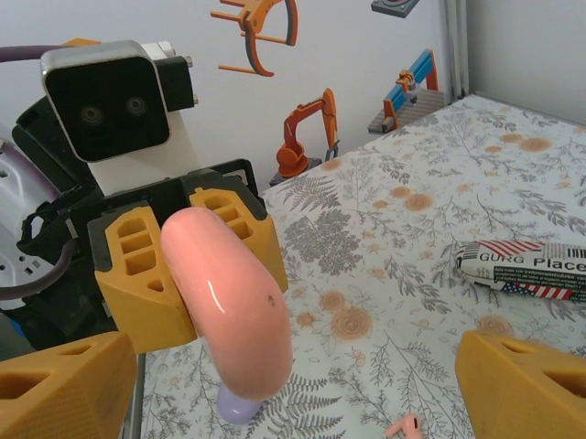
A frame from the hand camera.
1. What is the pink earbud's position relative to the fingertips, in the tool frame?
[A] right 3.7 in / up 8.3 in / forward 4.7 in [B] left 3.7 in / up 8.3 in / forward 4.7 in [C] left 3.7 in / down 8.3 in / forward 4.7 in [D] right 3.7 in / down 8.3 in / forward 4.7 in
D
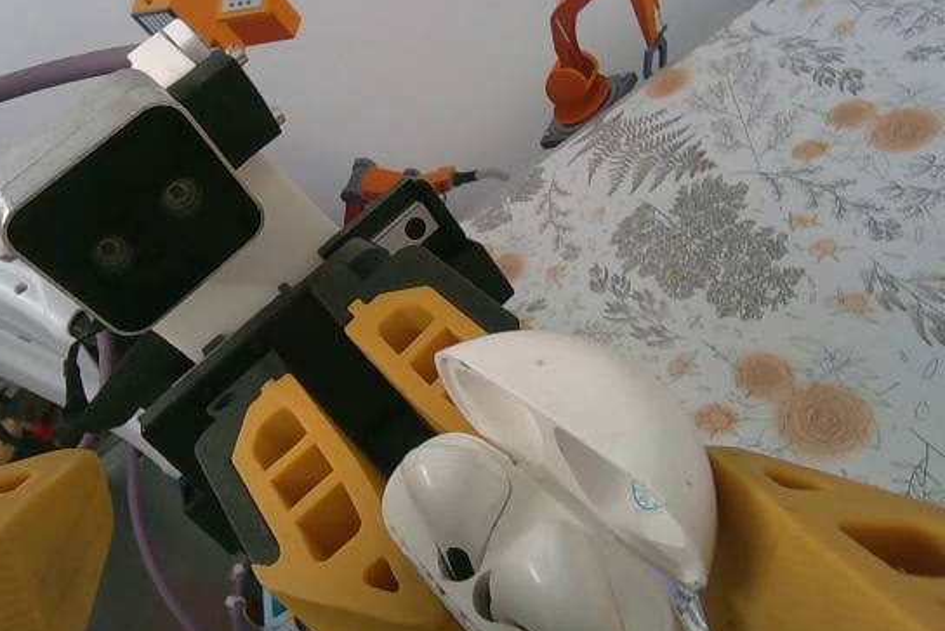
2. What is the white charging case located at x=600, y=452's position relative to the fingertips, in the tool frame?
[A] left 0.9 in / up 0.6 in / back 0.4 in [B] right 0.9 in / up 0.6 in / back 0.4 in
B
